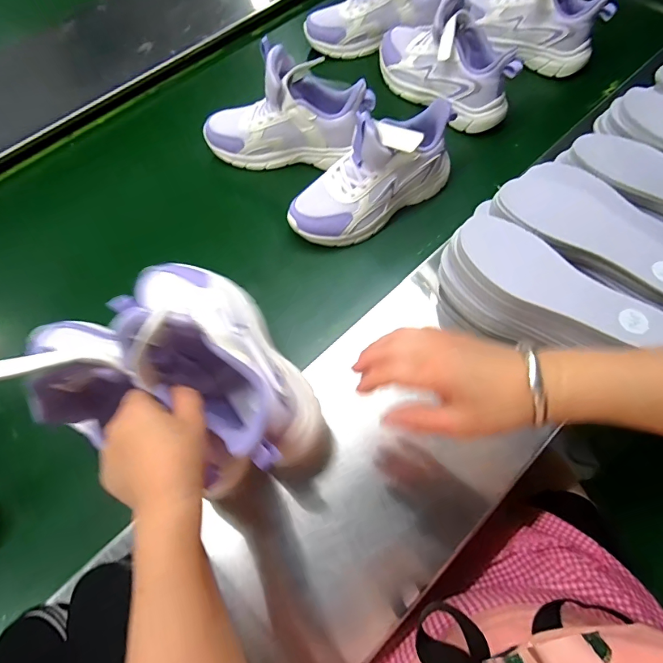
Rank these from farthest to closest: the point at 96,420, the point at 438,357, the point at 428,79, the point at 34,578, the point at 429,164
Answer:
the point at 428,79, the point at 429,164, the point at 34,578, the point at 96,420, the point at 438,357

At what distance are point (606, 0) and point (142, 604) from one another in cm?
90.3

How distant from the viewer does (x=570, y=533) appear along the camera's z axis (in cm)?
48.5

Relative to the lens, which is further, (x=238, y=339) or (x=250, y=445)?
(x=238, y=339)

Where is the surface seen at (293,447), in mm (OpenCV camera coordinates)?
(-32, 100, 357)

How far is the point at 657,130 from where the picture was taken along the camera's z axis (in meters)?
0.546

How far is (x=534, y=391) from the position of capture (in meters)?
0.247

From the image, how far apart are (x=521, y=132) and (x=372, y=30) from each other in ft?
0.999

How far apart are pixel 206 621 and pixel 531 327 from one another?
38.1cm

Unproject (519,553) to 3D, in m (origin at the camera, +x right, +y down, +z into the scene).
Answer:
(0.209, 0.247, 0.463)

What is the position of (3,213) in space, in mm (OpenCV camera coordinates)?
(-504, -182, 640)

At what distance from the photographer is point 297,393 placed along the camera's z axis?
38.2 centimetres

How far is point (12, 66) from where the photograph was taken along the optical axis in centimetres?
67.9

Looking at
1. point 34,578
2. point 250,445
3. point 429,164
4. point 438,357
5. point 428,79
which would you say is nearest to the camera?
point 438,357

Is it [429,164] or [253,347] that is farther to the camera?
[429,164]

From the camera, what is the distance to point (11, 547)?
0.428m

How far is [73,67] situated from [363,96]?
0.515m

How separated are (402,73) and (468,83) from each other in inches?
4.76

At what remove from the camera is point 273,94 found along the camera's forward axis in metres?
0.534

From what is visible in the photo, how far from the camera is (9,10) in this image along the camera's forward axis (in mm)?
1302

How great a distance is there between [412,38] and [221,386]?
2.051 feet

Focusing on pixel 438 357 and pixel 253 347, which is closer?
pixel 438 357

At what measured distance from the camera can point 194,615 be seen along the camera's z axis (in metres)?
0.247
